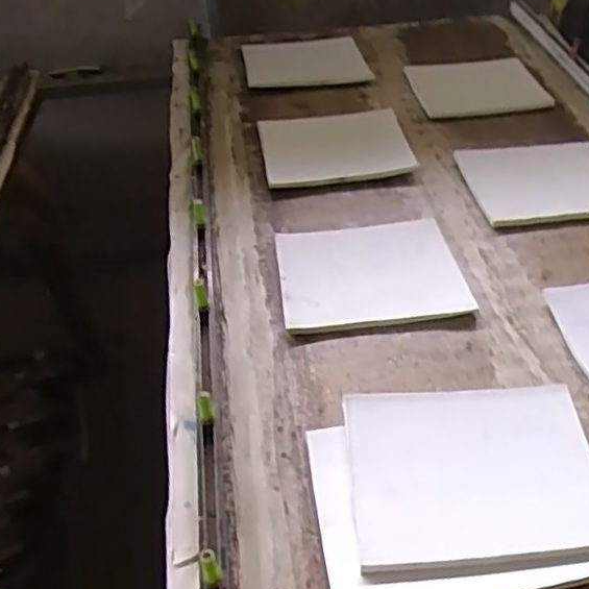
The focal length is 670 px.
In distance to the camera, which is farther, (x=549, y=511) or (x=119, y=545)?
(x=119, y=545)

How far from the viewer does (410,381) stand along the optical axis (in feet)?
2.750

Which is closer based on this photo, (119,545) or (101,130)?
(119,545)

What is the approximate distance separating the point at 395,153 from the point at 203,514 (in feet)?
2.282

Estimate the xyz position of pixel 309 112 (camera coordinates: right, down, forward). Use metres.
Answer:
(0.030, -0.348, 1.277)

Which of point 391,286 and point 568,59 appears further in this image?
point 568,59

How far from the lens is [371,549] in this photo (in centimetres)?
67.0

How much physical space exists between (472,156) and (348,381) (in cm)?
52.8

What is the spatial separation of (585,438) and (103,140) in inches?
56.05

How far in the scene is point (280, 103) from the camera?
1296 millimetres

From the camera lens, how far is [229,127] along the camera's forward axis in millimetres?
1269

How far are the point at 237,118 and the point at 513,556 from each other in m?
0.954

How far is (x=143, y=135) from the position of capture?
70.03 inches

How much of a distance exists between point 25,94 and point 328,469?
0.953 meters

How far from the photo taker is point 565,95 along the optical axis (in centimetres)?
132.3

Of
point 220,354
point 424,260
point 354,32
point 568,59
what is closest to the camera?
point 220,354

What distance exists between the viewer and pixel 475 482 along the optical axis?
0.709m

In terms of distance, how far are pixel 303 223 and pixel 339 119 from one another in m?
0.299

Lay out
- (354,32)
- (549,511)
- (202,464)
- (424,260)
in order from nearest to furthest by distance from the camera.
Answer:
(549,511) < (202,464) < (424,260) < (354,32)

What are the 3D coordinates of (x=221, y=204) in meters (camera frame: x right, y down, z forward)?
(-0.117, -0.149, 1.125)

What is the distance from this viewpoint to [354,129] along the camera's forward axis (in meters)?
1.219

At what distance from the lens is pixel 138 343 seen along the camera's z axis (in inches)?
65.84

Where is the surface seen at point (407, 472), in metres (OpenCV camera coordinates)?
(0.124, 0.194, 0.731)
